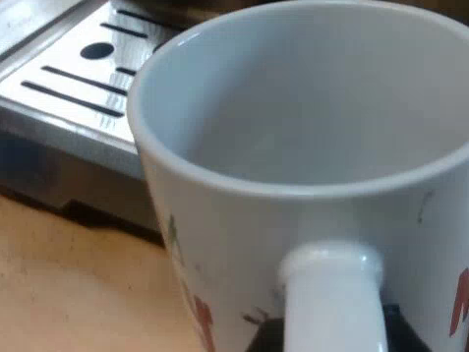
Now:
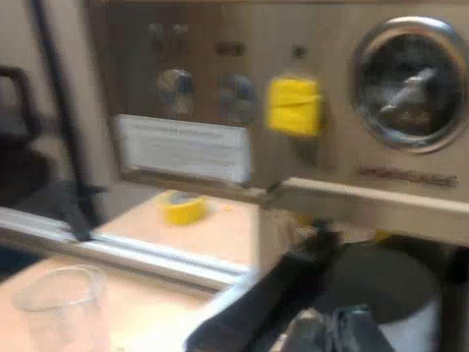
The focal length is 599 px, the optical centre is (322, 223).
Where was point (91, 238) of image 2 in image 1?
out of view
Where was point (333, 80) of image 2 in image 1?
out of view
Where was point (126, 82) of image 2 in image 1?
out of view
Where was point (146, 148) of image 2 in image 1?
out of view
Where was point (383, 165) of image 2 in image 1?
out of view
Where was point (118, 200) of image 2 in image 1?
out of view
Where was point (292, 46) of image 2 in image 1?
out of view
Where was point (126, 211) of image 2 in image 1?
out of view
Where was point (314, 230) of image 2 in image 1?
out of view
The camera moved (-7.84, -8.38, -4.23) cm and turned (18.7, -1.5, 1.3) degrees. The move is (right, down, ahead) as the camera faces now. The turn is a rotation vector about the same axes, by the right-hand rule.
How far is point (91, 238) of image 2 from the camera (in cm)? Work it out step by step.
In image 1: out of view, so can't triangulate
Depth ~ 68.8 cm
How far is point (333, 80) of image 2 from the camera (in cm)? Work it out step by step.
In image 1: out of view, so can't triangulate
Depth ~ 22.4 cm
